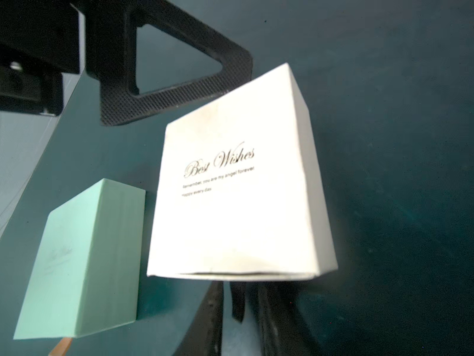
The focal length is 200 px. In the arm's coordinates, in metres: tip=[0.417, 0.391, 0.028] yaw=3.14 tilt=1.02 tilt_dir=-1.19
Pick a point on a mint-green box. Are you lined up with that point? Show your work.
Mint-green box: at (81, 297)
Where the gripper would land if lowered straight down: (245, 288)
Error right in the picture ≈ -0.097 m
Error up in the picture ≈ -0.006 m
Picture right, in the arm's axes = (cos(yaw), sin(yaw)) = (cos(3.14), sin(3.14)) = (-1.000, 0.002)
Picture up, in the arm's axes = (-sin(yaw), cos(yaw)) = (-0.002, -1.000)
Move = error right × picture right + error up × picture up = -0.097 × (-1.000, 0.002) + (-0.006) × (-0.002, -1.000) = (0.097, 0.006) m
Goal = tip + move = (0.417, 0.391) + (0.097, 0.006) = (0.514, 0.397) m
Length of the move = √(0.097² + 0.006²) = 0.097 m
Lined up (within 0.02 m)? 0.097 ≥ 0.02, so no
